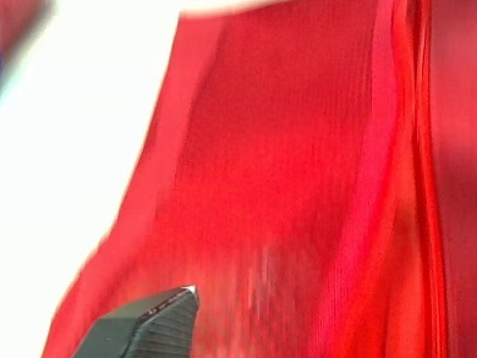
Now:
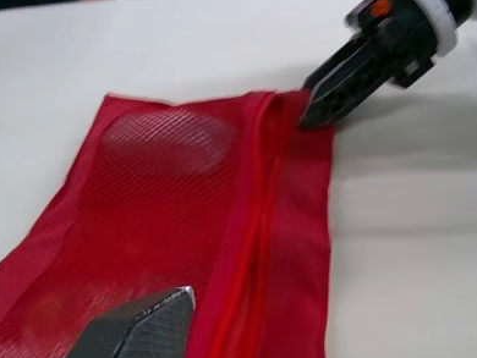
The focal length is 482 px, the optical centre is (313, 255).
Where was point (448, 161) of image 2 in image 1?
out of view
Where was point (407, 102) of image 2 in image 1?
out of view
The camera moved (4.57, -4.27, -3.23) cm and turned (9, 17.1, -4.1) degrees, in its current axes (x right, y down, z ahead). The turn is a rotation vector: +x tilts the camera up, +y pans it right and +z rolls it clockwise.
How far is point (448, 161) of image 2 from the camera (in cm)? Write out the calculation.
Match in image 1: out of view, so can't triangulate
Estimated depth ≈ 29.8 cm
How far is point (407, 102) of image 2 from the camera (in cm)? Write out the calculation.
Match in image 1: out of view, so can't triangulate
Estimated depth ≈ 35.1 cm
